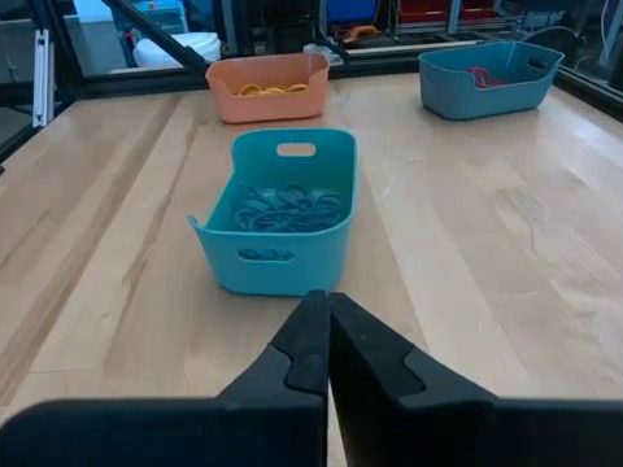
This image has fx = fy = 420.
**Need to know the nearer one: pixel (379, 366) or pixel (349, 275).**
Pixel (379, 366) is in front.

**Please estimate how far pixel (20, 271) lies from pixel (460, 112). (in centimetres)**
About 47.6 cm.

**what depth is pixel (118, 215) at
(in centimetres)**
37.4 cm or so.

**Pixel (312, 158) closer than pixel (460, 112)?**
yep

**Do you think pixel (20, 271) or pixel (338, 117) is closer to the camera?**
It's pixel (20, 271).

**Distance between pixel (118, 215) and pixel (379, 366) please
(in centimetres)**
My estimate is 36.1 cm.

